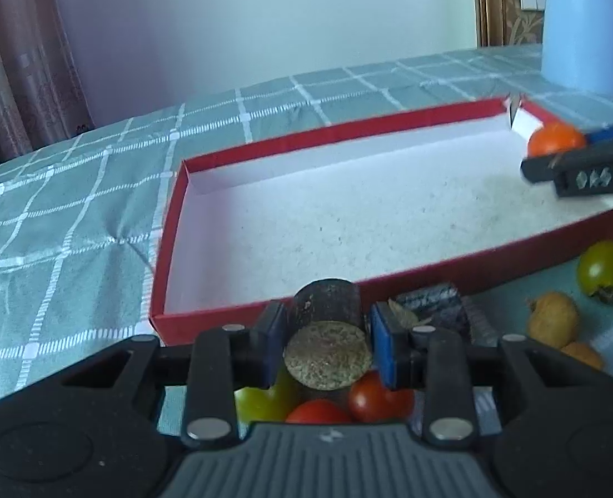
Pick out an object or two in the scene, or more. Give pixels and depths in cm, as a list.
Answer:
- dried calyx (606, 291): 17.3 cm
- short dark cylinder (328, 338): 13.6 cm

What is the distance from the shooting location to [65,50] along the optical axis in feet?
3.40

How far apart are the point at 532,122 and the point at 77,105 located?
1.30 m

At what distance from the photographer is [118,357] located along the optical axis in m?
0.09

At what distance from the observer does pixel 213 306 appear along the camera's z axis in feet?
0.78

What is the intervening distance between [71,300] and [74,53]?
3.854ft

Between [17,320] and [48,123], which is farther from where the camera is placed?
[48,123]

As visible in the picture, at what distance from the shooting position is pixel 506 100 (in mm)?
347

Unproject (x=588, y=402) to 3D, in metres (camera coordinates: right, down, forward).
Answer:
(0.051, 0.030, 0.059)

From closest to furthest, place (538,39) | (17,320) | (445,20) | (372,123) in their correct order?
(17,320) < (372,123) < (538,39) < (445,20)

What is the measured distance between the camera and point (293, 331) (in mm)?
137

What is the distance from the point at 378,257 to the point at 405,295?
6.7 cm

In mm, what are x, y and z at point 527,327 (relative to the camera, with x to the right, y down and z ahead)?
(105, 40, 176)

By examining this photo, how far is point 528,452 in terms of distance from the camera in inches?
2.05

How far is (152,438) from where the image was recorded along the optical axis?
59mm

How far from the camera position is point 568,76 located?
0.45 m

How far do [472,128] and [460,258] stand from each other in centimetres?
21.7

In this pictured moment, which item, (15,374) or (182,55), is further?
(182,55)
